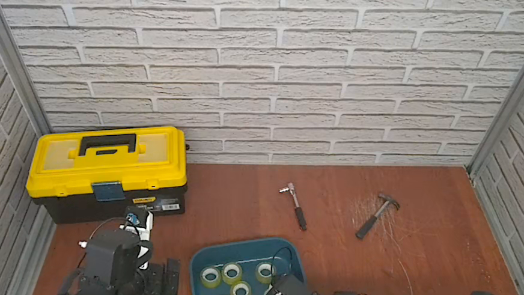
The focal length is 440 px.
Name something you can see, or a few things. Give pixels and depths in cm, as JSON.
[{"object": "red black ratchet wrench", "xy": [302, 223], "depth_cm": 110.0}, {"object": "yellow black toolbox", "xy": [76, 175], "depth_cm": 99.0}]
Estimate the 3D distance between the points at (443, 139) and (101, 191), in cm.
91.3
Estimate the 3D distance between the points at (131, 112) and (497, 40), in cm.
89.1
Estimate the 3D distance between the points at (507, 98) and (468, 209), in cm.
29.1
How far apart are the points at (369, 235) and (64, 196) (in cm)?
73.0
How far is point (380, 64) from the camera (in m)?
1.031
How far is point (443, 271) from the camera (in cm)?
102.3
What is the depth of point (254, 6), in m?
0.922
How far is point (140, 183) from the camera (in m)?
0.992
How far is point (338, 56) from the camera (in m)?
1.017
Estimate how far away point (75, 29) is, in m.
0.959
